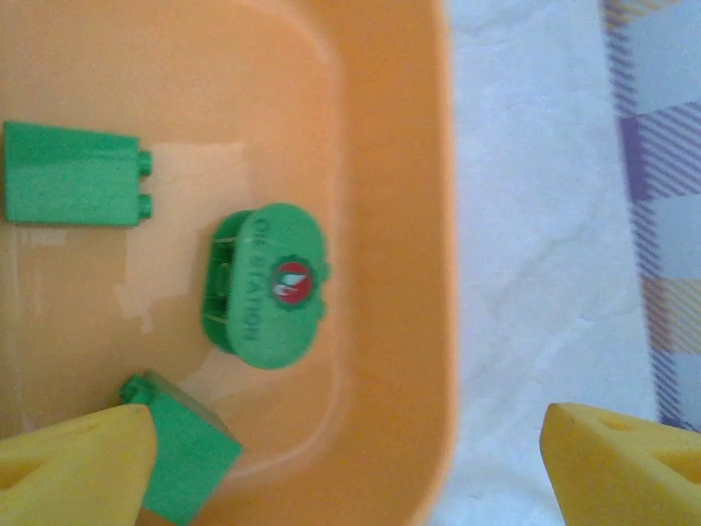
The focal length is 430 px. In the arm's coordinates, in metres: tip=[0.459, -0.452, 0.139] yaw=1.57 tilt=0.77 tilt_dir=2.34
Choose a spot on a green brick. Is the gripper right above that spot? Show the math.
Green brick: pixel (69, 175)
Spot straight below the gripper: (202, 360)
Gap right in the picture ≈ -0.049 m
Gap up in the picture ≈ 0.067 m
Picture right, in the arm's axes = (cos(yaw), sin(yaw)) = (cos(1.57), sin(1.57)) = (0.001, 1.000)
Picture up, in the arm's axes = (-sin(yaw), cos(yaw)) = (-1.000, 0.001)
Move = gap right × picture right + gap up × picture up = -0.049 × (0.001, 1.000) + 0.067 × (-1.000, 0.001) = (-0.067, -0.049) m
Target = tip + move = (0.459, -0.452) + (-0.067, -0.049) = (0.392, -0.501) m
Length of the move = √((-0.067)² + (-0.049)²) = 0.083 m
Lined up (within 0.02 m)? 0.083 ≥ 0.02, so no
